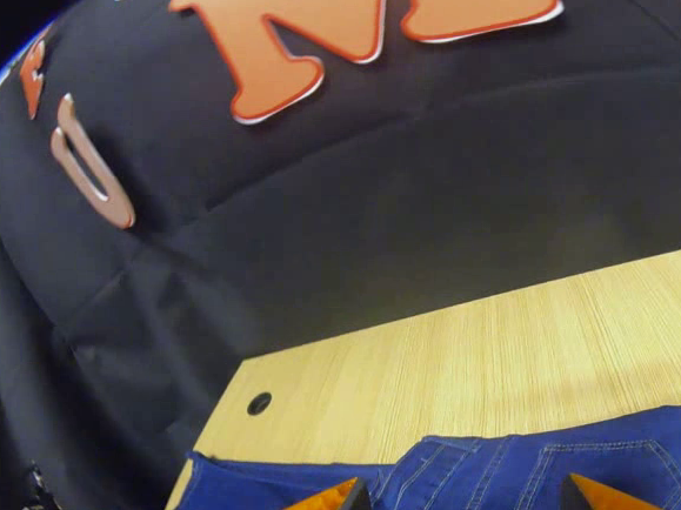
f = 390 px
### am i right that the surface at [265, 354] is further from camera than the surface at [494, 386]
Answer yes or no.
yes

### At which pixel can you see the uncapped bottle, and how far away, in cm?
not in this picture

